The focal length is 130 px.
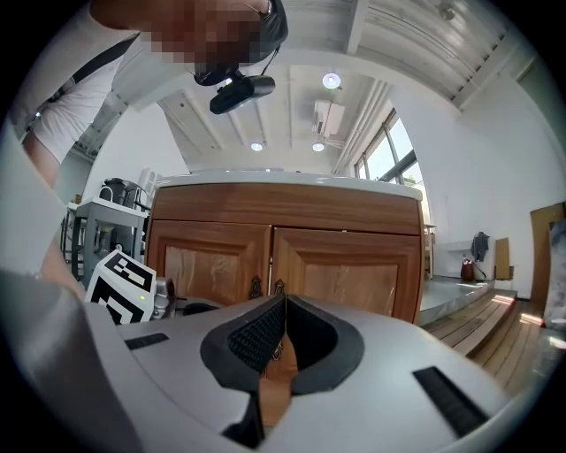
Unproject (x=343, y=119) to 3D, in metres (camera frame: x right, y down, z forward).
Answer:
(2.617, -4.889, 4.773)

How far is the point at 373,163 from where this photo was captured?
4401 millimetres

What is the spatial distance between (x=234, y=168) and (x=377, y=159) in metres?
7.713

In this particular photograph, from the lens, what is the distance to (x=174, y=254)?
0.229 m

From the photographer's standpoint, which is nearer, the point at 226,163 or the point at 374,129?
the point at 374,129

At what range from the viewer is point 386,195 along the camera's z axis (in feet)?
0.712

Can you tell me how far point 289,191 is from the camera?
0.226m

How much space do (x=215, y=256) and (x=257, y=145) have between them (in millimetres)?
7274

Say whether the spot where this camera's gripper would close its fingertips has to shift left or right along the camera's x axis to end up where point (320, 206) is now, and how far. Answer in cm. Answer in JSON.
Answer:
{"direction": "right", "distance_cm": 6.6}

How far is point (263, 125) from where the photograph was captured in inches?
232.57

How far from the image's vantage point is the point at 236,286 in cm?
21.5

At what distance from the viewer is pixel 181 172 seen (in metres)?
3.767

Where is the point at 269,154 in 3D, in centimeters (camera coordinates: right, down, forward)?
(-99.4, -451.7, 753.7)

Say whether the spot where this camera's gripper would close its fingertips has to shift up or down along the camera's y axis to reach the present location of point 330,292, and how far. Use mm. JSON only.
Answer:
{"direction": "down", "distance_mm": 56}

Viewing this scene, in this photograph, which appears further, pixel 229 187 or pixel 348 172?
pixel 348 172

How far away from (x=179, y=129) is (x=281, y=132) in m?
5.871

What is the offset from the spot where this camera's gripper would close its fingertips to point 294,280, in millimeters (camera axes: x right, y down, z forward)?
(21, 33, 105)

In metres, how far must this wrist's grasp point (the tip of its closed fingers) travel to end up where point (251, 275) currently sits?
0.122

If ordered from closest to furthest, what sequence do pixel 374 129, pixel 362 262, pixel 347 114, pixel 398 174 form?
pixel 362 262 < pixel 398 174 < pixel 374 129 < pixel 347 114

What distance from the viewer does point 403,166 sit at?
2783 mm

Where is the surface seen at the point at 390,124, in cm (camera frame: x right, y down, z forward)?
(348.2, -345.1, 306.5)

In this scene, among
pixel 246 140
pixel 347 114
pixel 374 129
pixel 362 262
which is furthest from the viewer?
pixel 246 140

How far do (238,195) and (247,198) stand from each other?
0.060ft

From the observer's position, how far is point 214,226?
22.5 centimetres

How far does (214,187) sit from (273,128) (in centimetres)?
800.3

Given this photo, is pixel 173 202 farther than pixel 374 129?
No

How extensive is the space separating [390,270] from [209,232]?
0.339 metres
